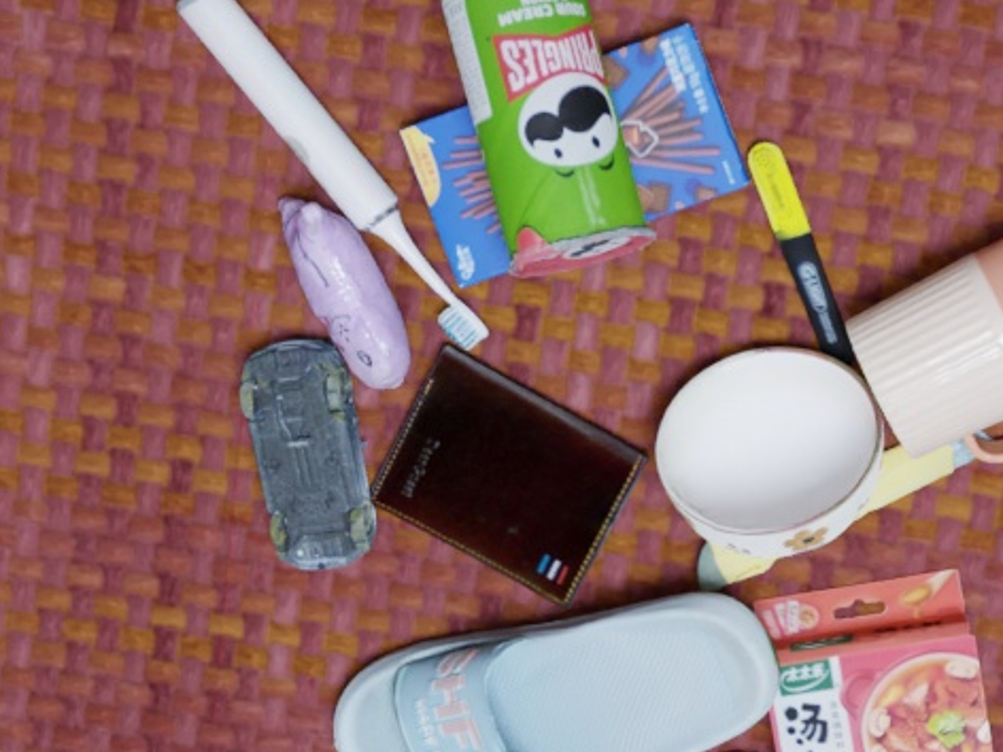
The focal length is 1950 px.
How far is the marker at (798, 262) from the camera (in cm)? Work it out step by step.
Edges: (757, 141), (847, 364)
Physical size parallel to the image plane ~ 12.3 cm
Apparent size = sqrt((847 - 757)**2 + (364 - 141)**2) = 240 px
Depth = focal length * physical size / apparent size = 1950 * 12.3 / 240 = 99.9 cm
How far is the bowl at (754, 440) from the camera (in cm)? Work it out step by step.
Edges: (652, 450), (884, 450)
Physical size parallel to the image plane ~ 11.7 cm
Apparent size = 884 - 652 = 232 px
Depth = focal length * physical size / apparent size = 1950 * 11.7 / 232 = 98.3 cm
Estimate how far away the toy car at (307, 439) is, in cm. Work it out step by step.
Edges: (286, 339), (327, 570)
Physical size parallel to the image plane ~ 12.1 cm
Apparent size = sqrt((327 - 286)**2 + (570 - 339)**2) = 235 px
Depth = focal length * physical size / apparent size = 1950 * 12.1 / 235 = 100.4 cm
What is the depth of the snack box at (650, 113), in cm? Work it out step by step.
Edges: (429, 212), (723, 104)
Physical size parallel to the image plane ~ 15.7 cm
Apparent size = sqrt((723 - 429)**2 + (212 - 104)**2) = 313 px
Depth = focal length * physical size / apparent size = 1950 * 15.7 / 313 = 97.8 cm
